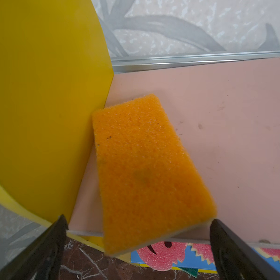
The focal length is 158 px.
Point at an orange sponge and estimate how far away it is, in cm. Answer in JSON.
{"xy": [147, 169], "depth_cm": 11.2}
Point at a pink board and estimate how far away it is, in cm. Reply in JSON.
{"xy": [266, 145], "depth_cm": 13.1}
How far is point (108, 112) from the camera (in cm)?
15.2
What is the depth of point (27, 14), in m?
0.086
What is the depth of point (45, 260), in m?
0.077
